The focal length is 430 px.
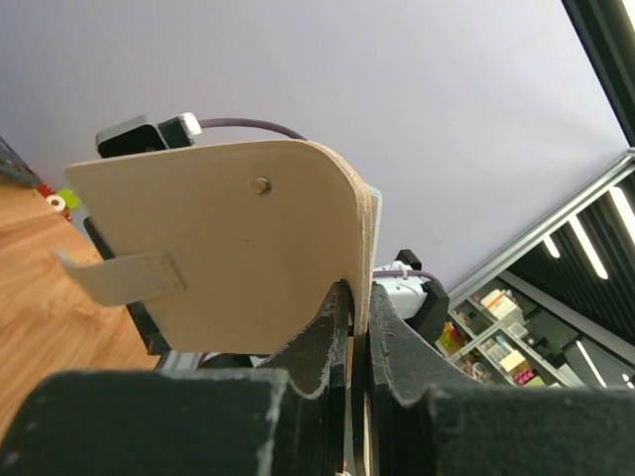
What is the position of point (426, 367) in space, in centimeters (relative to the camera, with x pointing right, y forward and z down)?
(2.0, 7.7, 2.4)

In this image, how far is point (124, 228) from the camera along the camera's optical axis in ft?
0.616

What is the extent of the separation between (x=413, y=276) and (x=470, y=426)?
52.7 centimetres

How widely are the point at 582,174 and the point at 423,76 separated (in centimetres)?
40.0

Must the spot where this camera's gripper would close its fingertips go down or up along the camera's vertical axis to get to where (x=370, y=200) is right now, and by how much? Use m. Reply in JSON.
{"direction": "up", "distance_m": 0.030}

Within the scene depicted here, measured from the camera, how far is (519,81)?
77.8 cm

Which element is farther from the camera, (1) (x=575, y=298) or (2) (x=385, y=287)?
(1) (x=575, y=298)

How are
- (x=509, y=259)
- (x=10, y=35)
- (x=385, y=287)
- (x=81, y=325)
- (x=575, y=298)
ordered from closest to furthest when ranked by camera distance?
(x=385, y=287) < (x=81, y=325) < (x=10, y=35) < (x=509, y=259) < (x=575, y=298)

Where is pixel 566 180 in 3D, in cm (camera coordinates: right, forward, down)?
(51.4, 83.6, -11.9)

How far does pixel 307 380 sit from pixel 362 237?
58 millimetres

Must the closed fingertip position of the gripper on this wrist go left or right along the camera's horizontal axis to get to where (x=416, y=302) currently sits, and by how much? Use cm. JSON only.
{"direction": "right", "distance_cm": 11.0}

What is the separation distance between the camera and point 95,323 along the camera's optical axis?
0.600 m

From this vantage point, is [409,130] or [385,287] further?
[409,130]

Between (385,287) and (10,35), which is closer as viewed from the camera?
(385,287)

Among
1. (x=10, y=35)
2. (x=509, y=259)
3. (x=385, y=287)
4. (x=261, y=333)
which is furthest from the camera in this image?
(x=509, y=259)

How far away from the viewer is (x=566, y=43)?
0.768 m

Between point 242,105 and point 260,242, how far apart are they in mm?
633

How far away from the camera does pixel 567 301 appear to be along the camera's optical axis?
477.8 centimetres

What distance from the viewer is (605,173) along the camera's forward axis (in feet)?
2.746

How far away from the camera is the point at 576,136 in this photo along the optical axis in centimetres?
81.5

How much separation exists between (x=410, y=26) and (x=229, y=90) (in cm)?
33.3

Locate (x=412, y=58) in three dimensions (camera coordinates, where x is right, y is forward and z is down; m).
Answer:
(0.170, 0.753, -0.322)

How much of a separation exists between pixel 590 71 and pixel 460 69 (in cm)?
27.4

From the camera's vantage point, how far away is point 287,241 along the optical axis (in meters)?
0.165

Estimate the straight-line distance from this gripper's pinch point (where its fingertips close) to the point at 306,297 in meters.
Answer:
0.035

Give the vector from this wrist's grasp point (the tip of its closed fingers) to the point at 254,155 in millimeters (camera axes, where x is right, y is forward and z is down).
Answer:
(-36, 1, -47)

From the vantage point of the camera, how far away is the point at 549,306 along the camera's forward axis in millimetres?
4847
